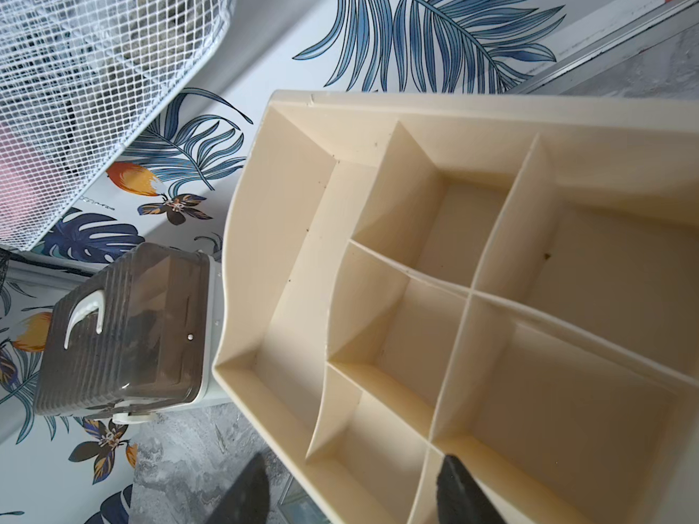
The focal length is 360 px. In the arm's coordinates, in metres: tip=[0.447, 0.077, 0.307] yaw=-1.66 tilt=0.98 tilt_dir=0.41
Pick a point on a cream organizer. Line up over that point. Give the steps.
Cream organizer: pixel (458, 208)
Spot straight below the gripper: (452, 458)
Gap right in the picture ≈ 0.014 m
Gap up in the picture ≈ 0.100 m
Picture right, in the arm's axes = (cos(yaw), sin(yaw)) = (cos(-1.66), sin(-1.66)) = (-0.089, -0.996)
Picture up, in the arm's axes = (-sin(yaw), cos(yaw)) = (0.996, -0.089)
Move = gap right × picture right + gap up × picture up = 0.014 × (-0.089, -0.996) + 0.100 × (0.996, -0.089) = (0.098, -0.023) m
Target = tip + move = (0.447, 0.077) + (0.098, -0.023) = (0.545, 0.054) m
Length of the move = √(0.098² + (-0.023)²) = 0.101 m
Lined up already (within 0.02 m)? 0.101 ≥ 0.02, so no
